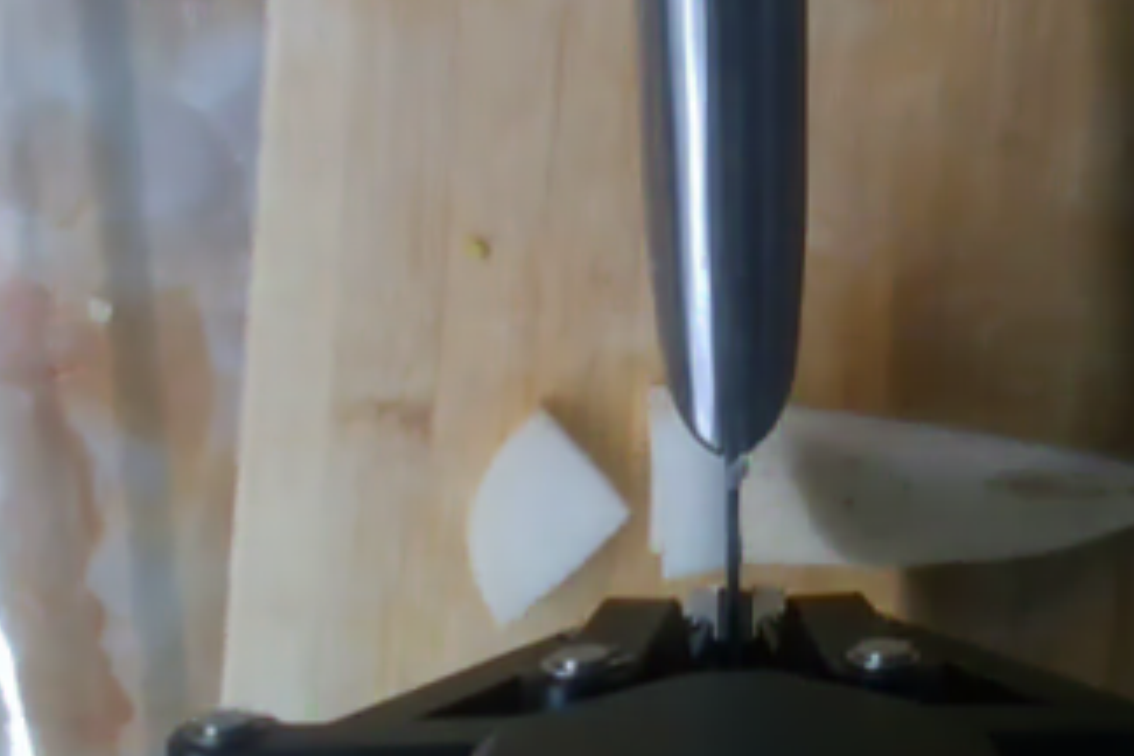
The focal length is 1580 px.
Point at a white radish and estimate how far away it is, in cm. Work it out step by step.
Pixel: (547, 519)
Edge pixels: (472, 567), (588, 461)
Apparent size = √((588 − 472)² + (567 − 461)²) = 157 px
Real size ≈ 3.2 cm
Distance = focal length × real size / apparent size = 1580 × 3.2 / 157 = 32.2 cm
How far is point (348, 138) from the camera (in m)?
0.309
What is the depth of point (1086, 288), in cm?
30.9
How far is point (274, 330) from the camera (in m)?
0.314
